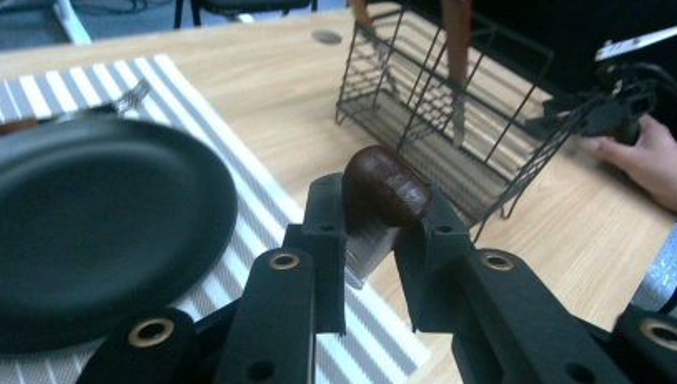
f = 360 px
which is nearer, the surface at (163, 12) or the surface at (621, 288) Answer: The surface at (621, 288), I think.
What is the distance between the camera and the surface at (263, 240)? Answer: That's 0.298 meters.
If I'm looking through this camera, how far away is the surface at (415, 215)? Answer: That's 0.080 meters.
In the actual world, the surface at (588, 193) is how far from the surface at (263, 240)? Answer: My estimate is 0.386 meters.
Let me know the depth of the surface at (242, 231). Answer: It's about 0.300 meters away.
What's the camera depth reading for the surface at (280, 291)? Answer: Roughly 0.062 meters.
Report the point-to-point distance between the surface at (280, 291) and the surface at (163, 12). Answer: That's roughly 2.172 meters.
